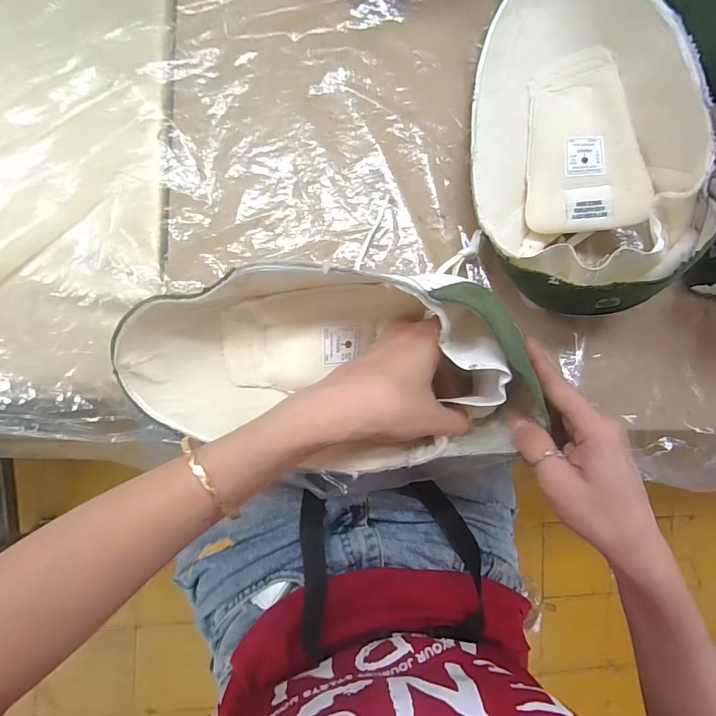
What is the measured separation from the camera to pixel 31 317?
12.28 inches

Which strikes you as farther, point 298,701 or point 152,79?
point 152,79

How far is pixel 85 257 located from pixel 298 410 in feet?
0.659

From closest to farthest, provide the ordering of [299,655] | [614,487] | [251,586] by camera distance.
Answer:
1. [614,487]
2. [299,655]
3. [251,586]

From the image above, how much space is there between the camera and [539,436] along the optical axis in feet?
0.840

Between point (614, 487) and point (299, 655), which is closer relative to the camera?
point (614, 487)

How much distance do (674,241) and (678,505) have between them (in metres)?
1.158

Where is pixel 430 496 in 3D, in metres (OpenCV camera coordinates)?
(0.075, 0.140, 0.418)

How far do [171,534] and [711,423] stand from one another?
410 millimetres

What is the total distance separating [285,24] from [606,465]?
15.14 inches

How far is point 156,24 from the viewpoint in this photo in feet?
1.059

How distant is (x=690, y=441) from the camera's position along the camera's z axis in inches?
13.01

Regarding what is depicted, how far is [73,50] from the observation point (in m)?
0.314

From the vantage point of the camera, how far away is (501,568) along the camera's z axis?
0.405 m

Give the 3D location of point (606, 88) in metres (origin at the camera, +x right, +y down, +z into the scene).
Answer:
(0.188, -0.202, 0.305)

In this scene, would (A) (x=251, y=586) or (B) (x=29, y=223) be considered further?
(A) (x=251, y=586)

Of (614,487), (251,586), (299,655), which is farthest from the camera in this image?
(251,586)

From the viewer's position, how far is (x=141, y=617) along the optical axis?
0.980 m

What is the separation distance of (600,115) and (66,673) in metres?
1.360

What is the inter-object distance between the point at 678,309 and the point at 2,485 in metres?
1.095

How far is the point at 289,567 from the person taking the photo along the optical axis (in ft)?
1.301

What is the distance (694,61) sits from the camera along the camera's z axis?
249mm

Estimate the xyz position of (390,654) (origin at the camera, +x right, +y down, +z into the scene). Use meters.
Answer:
(0.024, 0.202, 0.284)
